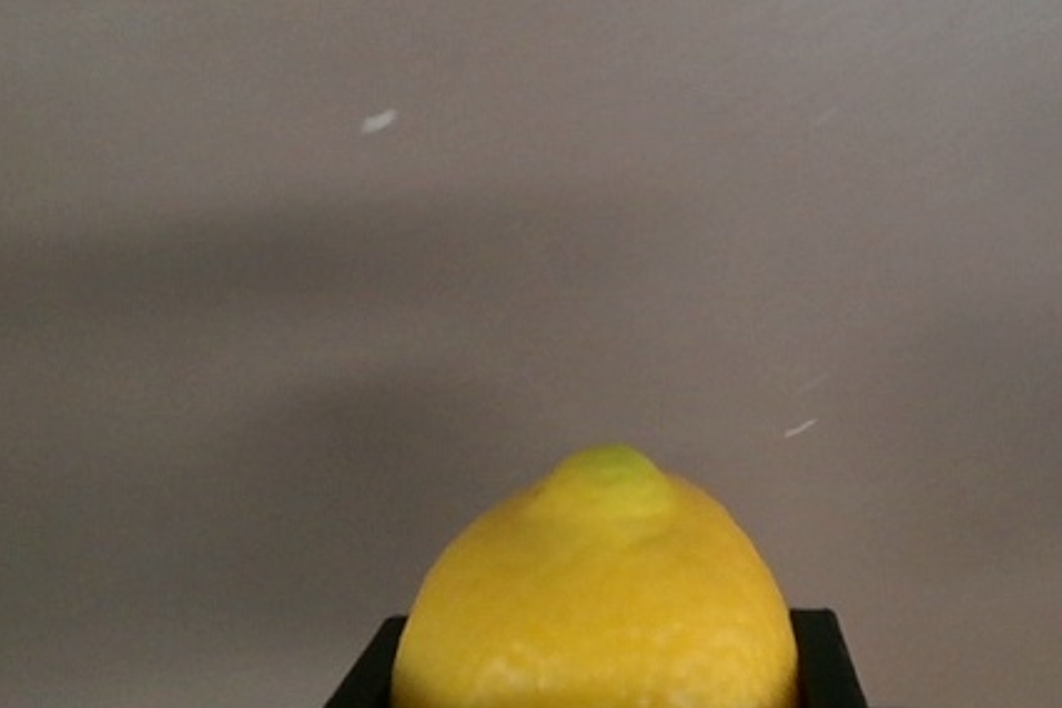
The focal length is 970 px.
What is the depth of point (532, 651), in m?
0.131
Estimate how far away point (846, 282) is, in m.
0.300
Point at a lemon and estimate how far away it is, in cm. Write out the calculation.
Pixel: (597, 661)
Opposite edges: (395, 671), (794, 671)
Size in pixels = 794 - 395 = 399 px
True size ≈ 5.7 cm
Depth = focal length × true size / size in pixels = 970 × 5.7 / 399 = 13.9 cm
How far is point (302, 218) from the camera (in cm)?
29.1
